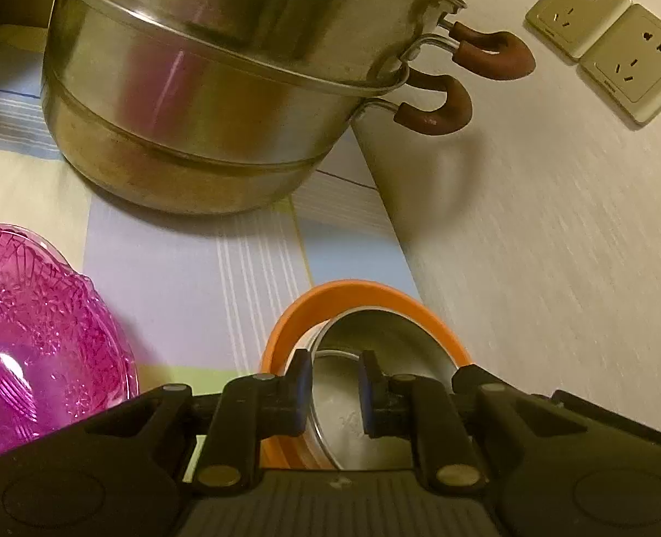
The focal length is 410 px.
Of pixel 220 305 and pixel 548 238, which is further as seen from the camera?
pixel 548 238

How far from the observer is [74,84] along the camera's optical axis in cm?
18.7

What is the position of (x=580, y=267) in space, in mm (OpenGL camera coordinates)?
(193, -1, -273)

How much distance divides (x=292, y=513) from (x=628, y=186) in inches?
12.39

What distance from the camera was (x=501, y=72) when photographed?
207mm

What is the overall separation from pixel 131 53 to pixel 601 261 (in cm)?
33.6

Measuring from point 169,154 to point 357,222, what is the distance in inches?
8.77

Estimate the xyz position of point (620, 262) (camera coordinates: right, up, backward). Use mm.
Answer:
(213, 3, -245)

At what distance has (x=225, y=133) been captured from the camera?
0.712 feet

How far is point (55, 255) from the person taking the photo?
171 mm

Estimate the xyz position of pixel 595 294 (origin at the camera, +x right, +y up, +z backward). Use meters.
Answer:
(0.199, -0.021, -0.259)

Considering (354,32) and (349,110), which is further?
(349,110)

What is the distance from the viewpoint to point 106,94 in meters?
0.186

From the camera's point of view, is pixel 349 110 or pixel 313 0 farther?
pixel 349 110

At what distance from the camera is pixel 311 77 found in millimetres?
197

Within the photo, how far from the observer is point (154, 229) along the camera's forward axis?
0.890 ft

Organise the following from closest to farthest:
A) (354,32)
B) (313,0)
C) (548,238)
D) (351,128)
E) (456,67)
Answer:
(313,0) → (354,32) → (548,238) → (456,67) → (351,128)

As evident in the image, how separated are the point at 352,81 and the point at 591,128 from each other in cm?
20.9

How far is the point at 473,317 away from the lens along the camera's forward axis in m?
0.352

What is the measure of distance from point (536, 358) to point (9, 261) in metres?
0.364

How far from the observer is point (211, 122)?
20.7cm

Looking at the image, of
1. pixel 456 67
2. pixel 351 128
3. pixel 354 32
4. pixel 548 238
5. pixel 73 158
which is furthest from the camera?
pixel 351 128

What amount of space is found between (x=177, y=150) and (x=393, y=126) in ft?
1.069
